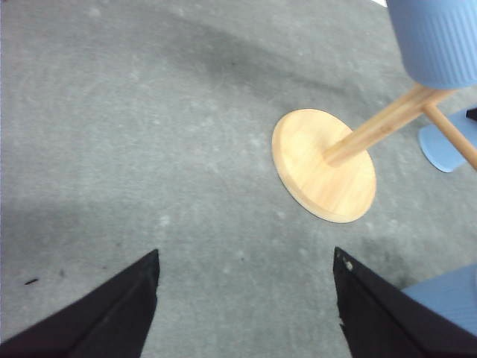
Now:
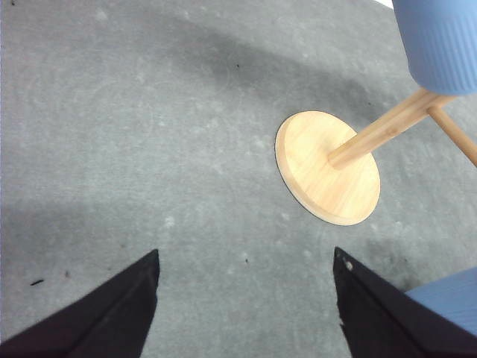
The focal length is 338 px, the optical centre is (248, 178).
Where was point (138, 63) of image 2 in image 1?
[132, 60]
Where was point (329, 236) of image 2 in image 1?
[325, 234]
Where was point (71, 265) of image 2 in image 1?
[66, 264]
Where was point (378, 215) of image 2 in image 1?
[373, 214]
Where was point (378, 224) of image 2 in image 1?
[373, 223]
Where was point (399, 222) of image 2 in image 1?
[394, 220]
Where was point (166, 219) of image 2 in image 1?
[162, 218]
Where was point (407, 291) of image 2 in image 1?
[402, 290]
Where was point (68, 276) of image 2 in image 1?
[62, 275]
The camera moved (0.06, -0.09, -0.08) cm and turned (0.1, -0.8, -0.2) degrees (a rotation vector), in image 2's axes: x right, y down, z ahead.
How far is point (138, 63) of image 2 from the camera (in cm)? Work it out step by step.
In image 1: (132, 60)
Lens distortion: small
Corrected for the turn = (132, 60) rotated by (-0.1, 0.8, 0.2) degrees = (138, 61)
Disparity in y = 61 − 63 = -2 px, too small to triangulate
Depth ≈ 35.9 cm
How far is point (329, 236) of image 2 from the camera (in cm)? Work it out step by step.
In image 1: (325, 234)
Lens distortion: small
Corrected for the turn = (325, 234) rotated by (-0.1, 0.8, 0.2) degrees = (330, 235)
Disparity in x = 330 − 329 = 1 px, too small to triangulate
Depth ≈ 37.8 cm
